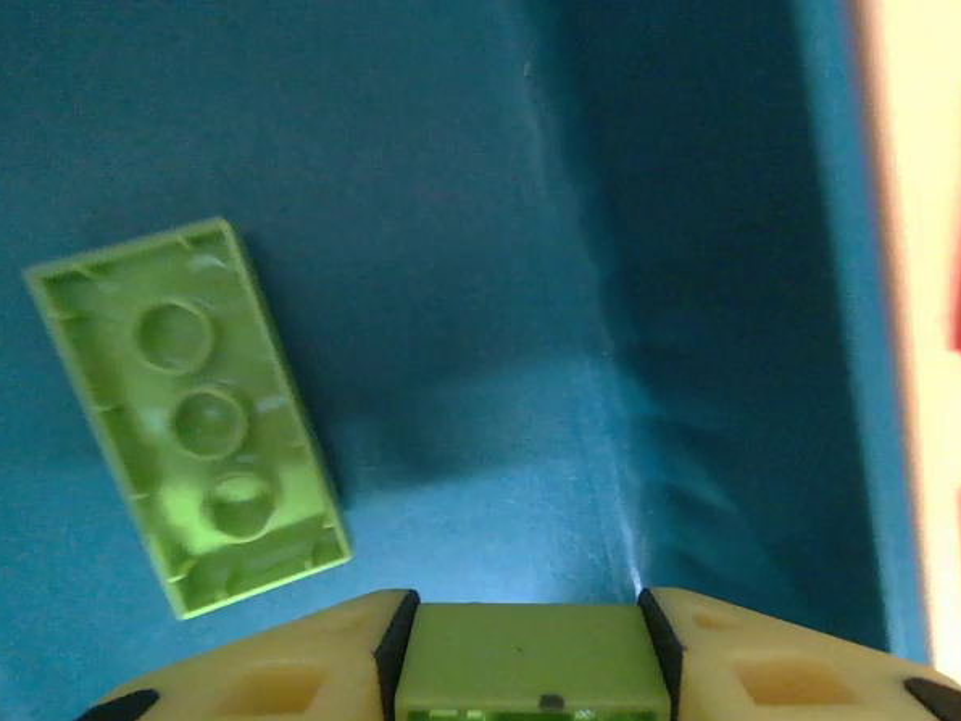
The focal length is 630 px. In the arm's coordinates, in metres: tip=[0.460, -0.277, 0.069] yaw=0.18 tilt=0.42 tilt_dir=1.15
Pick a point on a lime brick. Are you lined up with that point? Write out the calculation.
Lime brick: at (532, 686)
Where the gripper would land: (528, 618)
Offset right in the picture ≈ -0.004 m
Offset up in the picture ≈ 0.001 m
Picture right, in the arm's axes = (cos(yaw), sin(yaw)) = (cos(0.18), sin(0.18)) = (0.984, 0.179)
Picture up, in the arm's axes = (-sin(yaw), cos(yaw)) = (-0.179, 0.984)
Move = offset right × picture right + offset up × picture up = -0.004 × (0.984, 0.179) + 0.001 × (-0.179, 0.984) = (-0.004, 0.000) m
Goal = tip + move = (0.460, -0.277) + (-0.004, 0.000) = (0.456, -0.277) m
Length of the move = √((-0.004)² + 0.000²) = 0.004 m
Lined up (within 0.02 m)? 0.004 < 0.02, so yes
